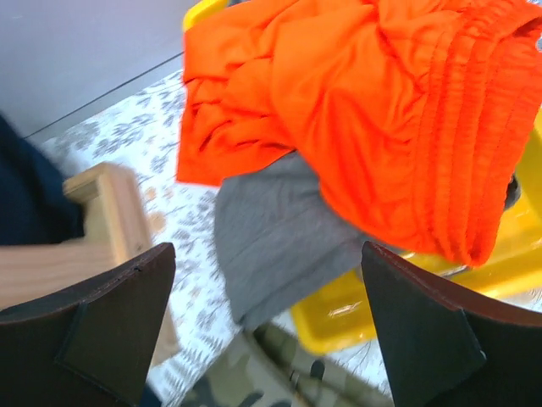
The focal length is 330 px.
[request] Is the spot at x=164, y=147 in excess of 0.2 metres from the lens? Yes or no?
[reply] yes
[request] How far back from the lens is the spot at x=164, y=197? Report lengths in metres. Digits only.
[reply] 0.417
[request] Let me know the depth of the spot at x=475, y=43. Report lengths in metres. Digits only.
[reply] 0.223
